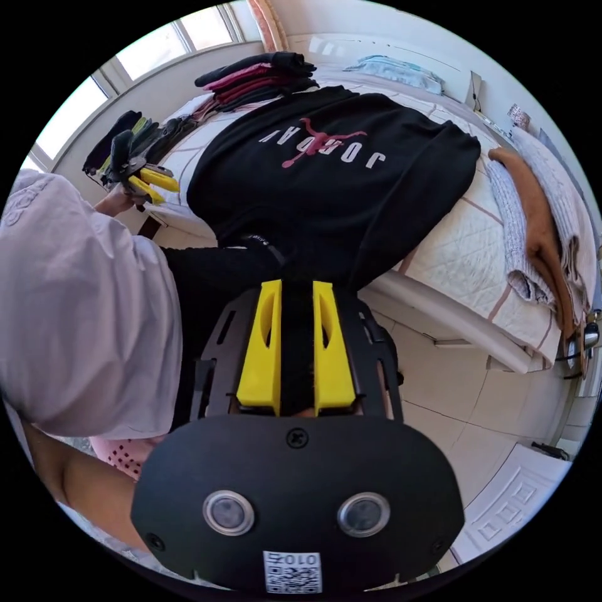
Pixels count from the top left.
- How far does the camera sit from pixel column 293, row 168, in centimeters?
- roughly 25.0 cm
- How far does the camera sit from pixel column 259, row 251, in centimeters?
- roughly 31.3 cm
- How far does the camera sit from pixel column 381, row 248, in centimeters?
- roughly 22.3 cm
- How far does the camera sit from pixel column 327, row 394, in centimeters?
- roughly 6.2 cm
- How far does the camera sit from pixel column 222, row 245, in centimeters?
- roughly 37.6 cm
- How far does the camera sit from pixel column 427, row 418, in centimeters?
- roughly 62.5 cm
